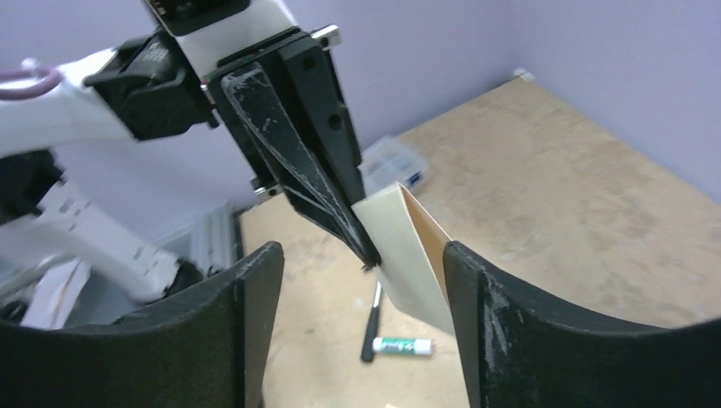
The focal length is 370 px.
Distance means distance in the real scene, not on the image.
distance from the spot at pixel (279, 61) to the spot at pixel (105, 315) is roughly 80.6 centimeters
The spot at pixel (472, 163) and the spot at pixel (122, 110) are 57.3 centimeters apart.
Between the spot at pixel (45, 59) and the spot at pixel (219, 180), the distance is 34.7 centimeters.
The spot at pixel (122, 110) lies at roughly 27.7 centimeters from the camera.
The spot at pixel (263, 16) sits 18.9 centimeters from the camera.
